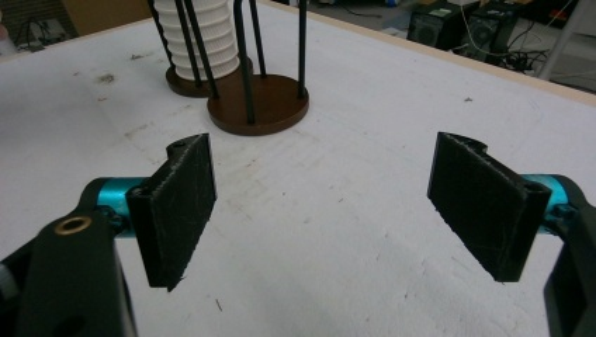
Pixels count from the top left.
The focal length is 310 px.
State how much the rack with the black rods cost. Can't tell from the photo
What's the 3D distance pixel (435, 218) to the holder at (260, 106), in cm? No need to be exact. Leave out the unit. 19
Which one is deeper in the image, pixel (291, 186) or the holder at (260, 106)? holder at (260, 106)
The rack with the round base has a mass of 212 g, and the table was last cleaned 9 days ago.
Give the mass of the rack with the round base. 212 g
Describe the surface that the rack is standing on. A scuffed white tabletop
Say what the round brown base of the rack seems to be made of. Dark-stained wood
